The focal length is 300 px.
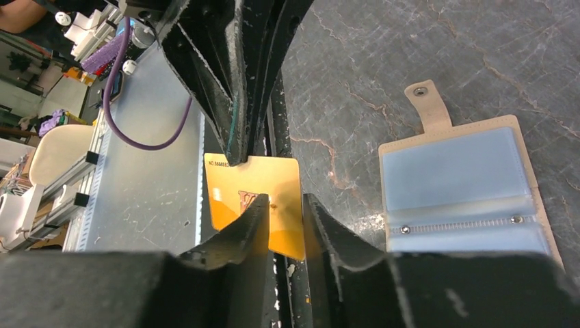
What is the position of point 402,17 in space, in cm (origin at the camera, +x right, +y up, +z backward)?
(12.1, 15.7, -31.1)

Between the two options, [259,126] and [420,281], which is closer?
[420,281]

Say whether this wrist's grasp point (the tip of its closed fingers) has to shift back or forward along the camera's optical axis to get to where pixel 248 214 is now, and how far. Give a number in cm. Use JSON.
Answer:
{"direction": "back", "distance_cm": 4.0}

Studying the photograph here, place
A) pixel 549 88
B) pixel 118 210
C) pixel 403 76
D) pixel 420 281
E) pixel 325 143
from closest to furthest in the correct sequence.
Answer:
pixel 420 281
pixel 549 88
pixel 403 76
pixel 325 143
pixel 118 210

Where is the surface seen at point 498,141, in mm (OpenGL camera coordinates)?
(153, 17, -214)

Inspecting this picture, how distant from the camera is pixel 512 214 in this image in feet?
0.642

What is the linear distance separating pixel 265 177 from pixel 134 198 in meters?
0.453

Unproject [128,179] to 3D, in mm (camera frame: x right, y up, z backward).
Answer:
(-309, -27, -565)

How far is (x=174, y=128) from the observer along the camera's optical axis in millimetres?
524

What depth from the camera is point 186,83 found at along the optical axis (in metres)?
0.166

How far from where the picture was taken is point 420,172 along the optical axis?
238 millimetres

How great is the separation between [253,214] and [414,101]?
0.677 ft

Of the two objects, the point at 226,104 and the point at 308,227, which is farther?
the point at 226,104

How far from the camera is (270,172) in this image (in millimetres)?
155

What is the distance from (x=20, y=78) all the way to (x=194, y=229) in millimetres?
6152

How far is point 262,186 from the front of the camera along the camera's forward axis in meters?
0.162

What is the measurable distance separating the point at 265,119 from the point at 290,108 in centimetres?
4.0

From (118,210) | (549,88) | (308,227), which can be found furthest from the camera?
(118,210)

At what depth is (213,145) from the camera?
43.0 centimetres

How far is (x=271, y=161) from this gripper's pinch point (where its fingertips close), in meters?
0.021

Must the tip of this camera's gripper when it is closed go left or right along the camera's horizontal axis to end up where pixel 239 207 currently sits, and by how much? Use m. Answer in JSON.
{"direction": "left", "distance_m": 0.029}

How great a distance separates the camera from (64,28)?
1.216m

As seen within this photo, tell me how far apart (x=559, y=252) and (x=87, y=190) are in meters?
0.793

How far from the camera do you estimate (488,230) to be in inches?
7.80

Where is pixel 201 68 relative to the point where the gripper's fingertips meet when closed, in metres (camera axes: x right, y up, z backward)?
(-0.048, 0.072, -0.017)

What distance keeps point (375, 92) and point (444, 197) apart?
0.421 feet

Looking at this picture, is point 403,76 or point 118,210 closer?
point 403,76
